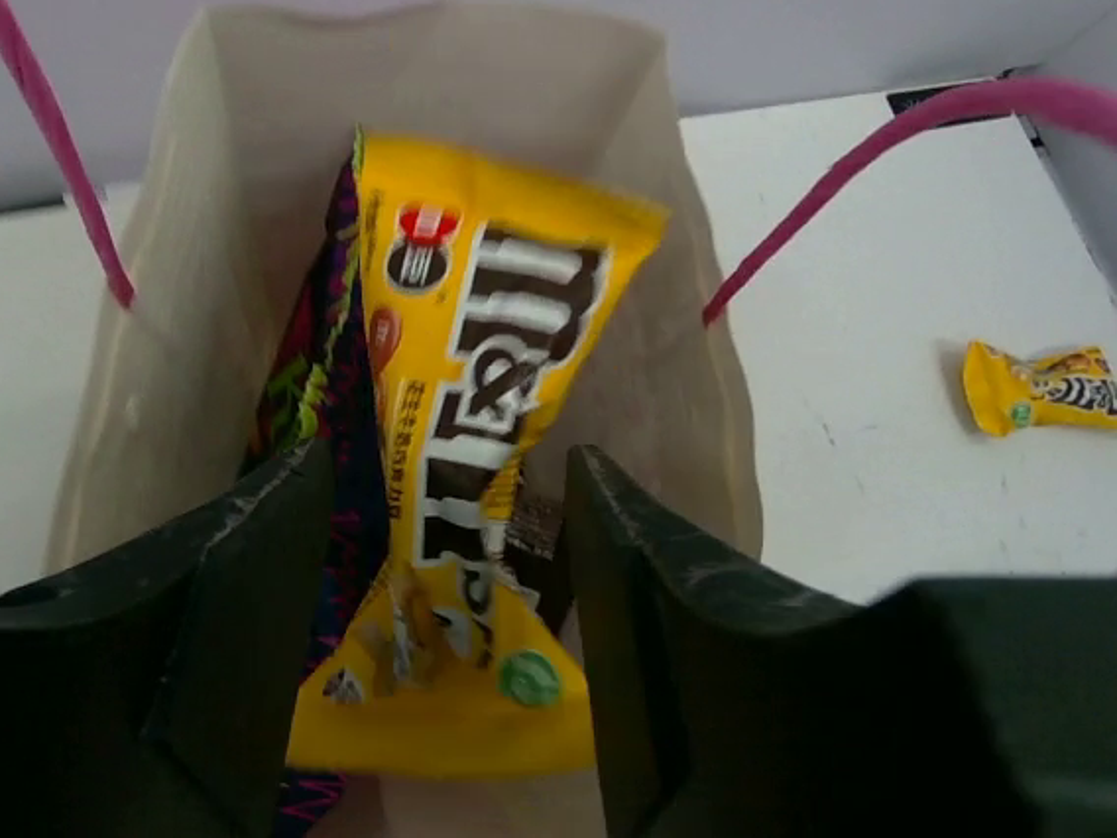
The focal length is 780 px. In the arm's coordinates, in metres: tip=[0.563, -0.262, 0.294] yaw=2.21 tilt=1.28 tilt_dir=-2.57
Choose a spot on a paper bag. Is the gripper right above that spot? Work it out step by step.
Paper bag: pixel (559, 91)
Where the gripper would land: (423, 491)
Error right in the image ≈ 0.029 m
Error up in the image ≈ 0.103 m
Image right, in the arm's axes = (cos(yaw), sin(yaw)) = (cos(2.21), sin(2.21)) = (-0.597, 0.803)
Image up, in the arm's axes = (-sin(yaw), cos(yaw)) = (-0.803, -0.597)
Move = error right × image right + error up × image up = 0.029 × (-0.597, 0.803) + 0.103 × (-0.803, -0.597) = (-0.100, -0.038) m
Target = tip + move = (0.563, -0.262) + (-0.100, -0.038) = (0.463, -0.300) m
Distance to move = √((-0.100)² + (-0.038)²) = 0.107 m
Lined up (within 0.02 m)? 0.107 ≥ 0.02, so no
